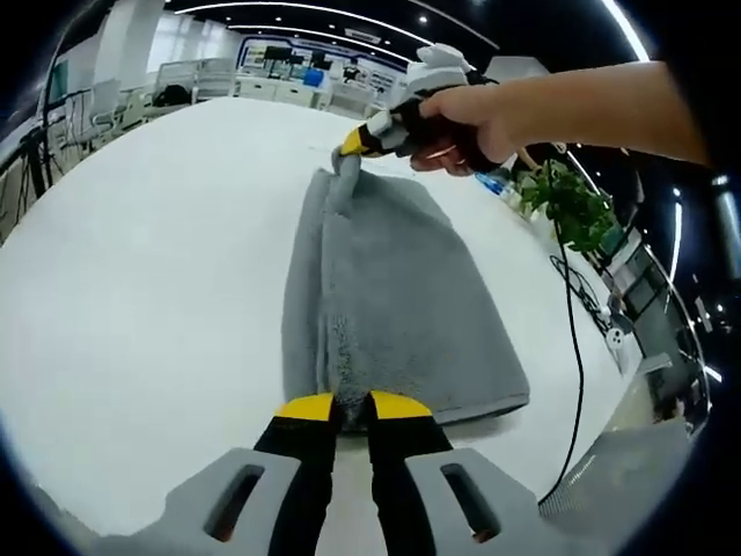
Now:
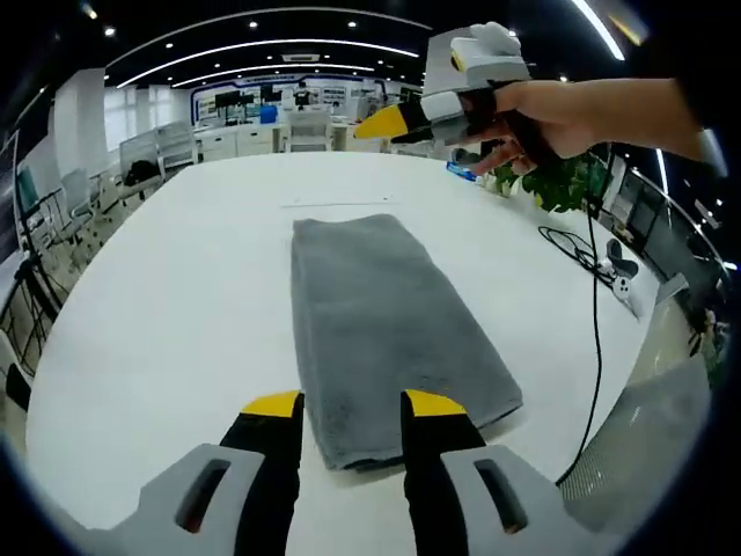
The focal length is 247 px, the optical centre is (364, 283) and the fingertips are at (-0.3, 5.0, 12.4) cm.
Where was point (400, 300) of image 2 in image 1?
[422, 261]
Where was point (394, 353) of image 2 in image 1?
[412, 311]
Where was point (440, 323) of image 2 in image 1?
[458, 293]
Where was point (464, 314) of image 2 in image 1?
[482, 291]
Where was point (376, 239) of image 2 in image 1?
[405, 199]
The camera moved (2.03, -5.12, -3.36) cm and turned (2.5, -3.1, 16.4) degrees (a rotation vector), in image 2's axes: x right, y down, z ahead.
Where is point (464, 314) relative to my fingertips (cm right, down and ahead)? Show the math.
In image 1: (482, 291)
Lens distortion: too large to triangulate
Depth: about 25.7 cm
Right of the camera: about 11.2 cm
Down from the camera: about 3.4 cm
Offset = (right, down, depth) - fingertips = (11.2, 3.4, 25.7) - (-0.3, 5.0, 12.4) = (11.5, -1.6, 13.3) cm
Between the fingers? no
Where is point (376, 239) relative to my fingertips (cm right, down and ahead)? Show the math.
In image 1: (405, 199)
Lens distortion: too large to triangulate
Depth: about 36.5 cm
Right of the camera: about 1.9 cm
Down from the camera: about -6.6 cm
Offset = (right, down, depth) - fingertips = (1.9, -6.6, 36.5) - (-0.3, 5.0, 12.4) = (2.2, -11.6, 24.1) cm
Between the fingers? no
